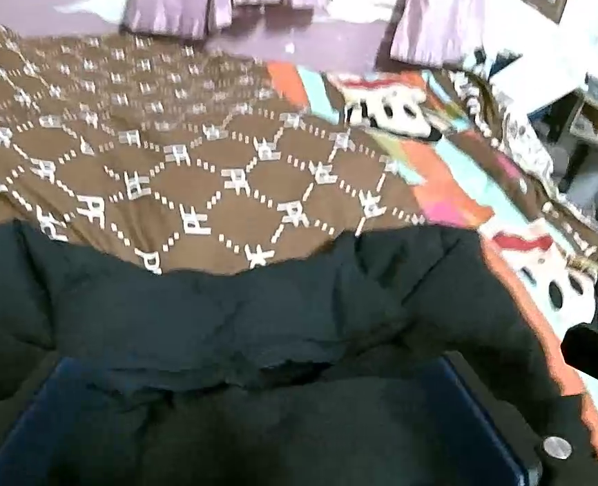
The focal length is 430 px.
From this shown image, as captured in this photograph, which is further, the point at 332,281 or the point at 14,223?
the point at 332,281

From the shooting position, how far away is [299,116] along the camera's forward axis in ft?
1.775

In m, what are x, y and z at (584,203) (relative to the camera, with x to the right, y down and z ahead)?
(1.722, -0.223, 2.106)

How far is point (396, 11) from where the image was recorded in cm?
111.4

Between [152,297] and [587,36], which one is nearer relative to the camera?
[152,297]

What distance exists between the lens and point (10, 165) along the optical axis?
12.57 inches

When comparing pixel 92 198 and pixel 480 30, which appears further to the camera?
pixel 480 30

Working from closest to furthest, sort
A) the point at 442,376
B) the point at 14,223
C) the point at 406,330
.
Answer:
1. the point at 442,376
2. the point at 14,223
3. the point at 406,330

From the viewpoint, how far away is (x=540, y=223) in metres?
0.740

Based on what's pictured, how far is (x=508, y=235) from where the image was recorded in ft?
2.212

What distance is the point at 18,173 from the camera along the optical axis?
1.042ft

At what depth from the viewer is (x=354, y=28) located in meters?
1.102

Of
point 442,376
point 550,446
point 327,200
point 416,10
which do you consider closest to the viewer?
point 550,446

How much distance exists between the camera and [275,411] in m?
0.201

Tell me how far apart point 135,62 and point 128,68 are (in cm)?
2.7

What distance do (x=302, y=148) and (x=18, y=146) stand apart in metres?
0.318

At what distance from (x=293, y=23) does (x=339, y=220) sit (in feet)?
2.647

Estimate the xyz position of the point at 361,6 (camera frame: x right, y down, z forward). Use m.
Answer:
(0.194, -0.667, 1.062)

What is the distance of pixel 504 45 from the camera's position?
1340 mm

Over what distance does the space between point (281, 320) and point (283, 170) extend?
227 mm

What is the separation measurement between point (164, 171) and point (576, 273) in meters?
0.678

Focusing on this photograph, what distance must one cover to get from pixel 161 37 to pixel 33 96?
0.435 m

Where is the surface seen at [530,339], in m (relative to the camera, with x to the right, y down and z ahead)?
(0.205, 0.084, 0.324)
